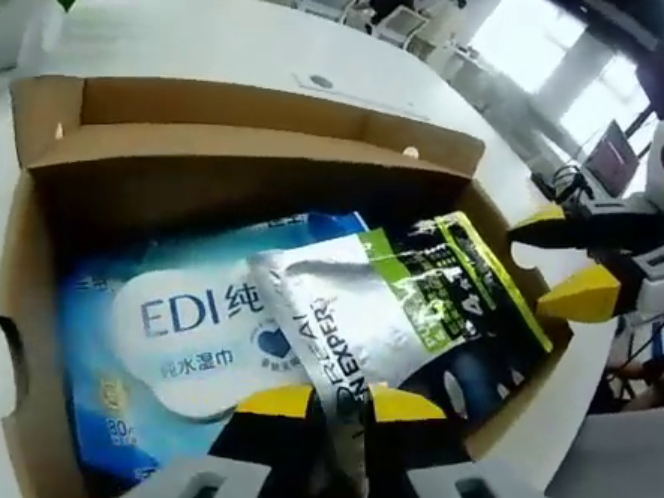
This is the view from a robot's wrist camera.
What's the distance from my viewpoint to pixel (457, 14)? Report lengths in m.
2.452m from the camera.

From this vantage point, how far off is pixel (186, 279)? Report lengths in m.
Looks like 0.136m.

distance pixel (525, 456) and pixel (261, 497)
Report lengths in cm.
roughly 27.7cm

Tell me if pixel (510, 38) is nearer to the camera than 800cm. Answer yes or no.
Yes

